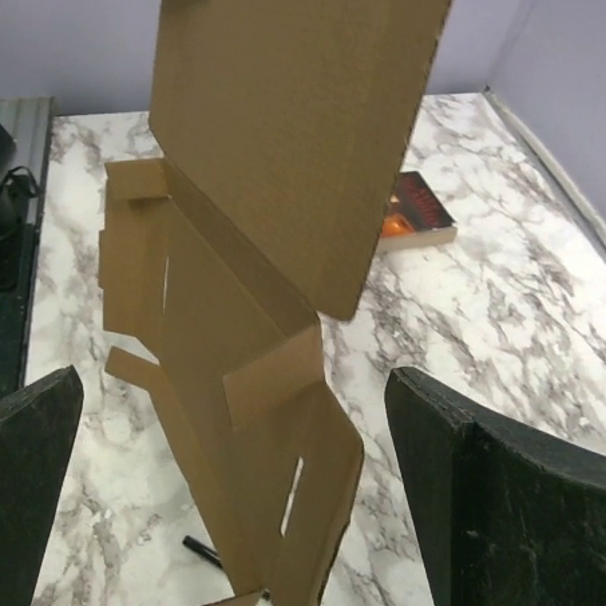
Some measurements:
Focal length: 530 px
how far sideways is the cardboard at (288, 90) from the tool tip
A rough figure will do.
right 2 centimeters
Project the fingertip-to-cardboard at (288, 90) vector onto the approach axis: how long is it?
1) 9 centimeters 2) 20 centimeters 3) 4 centimeters 4) 42 centimeters
1) 9 centimeters
